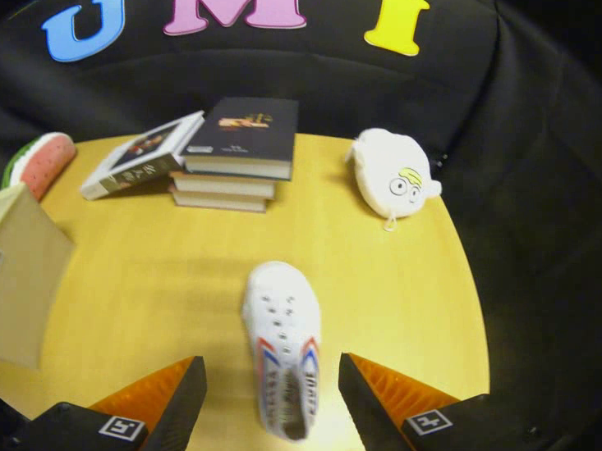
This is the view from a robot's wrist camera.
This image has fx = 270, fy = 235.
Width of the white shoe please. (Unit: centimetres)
7.1 cm
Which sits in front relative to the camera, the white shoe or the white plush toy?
The white shoe
